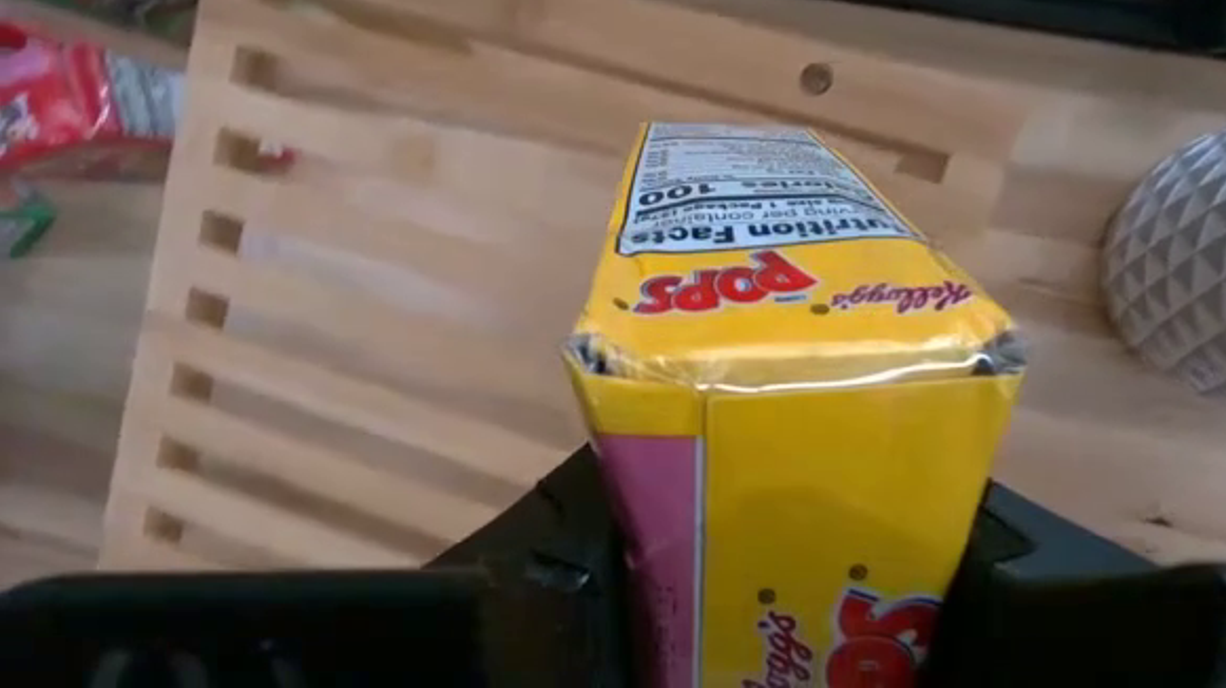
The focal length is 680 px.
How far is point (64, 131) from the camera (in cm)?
28.7
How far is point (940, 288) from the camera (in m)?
0.07
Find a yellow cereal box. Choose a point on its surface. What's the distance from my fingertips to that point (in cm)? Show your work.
Where the fingertips would meet: pixel (752, 424), depth ≈ 10.9 cm
Yellow cereal box: pixel (792, 353), depth ≈ 5.7 cm
Forward = object depth - fingertip depth = 5.7 - 10.9 = -5.2 cm
Right of the fingertips ≈ -0.2 cm
Down from the fingertips ≈ -1.5 cm
Distance = √(forward² + right² + down²) = √((-5.2)² + (-0.2)² + (-1.5)²) = 5.4 cm
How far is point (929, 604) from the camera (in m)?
0.07
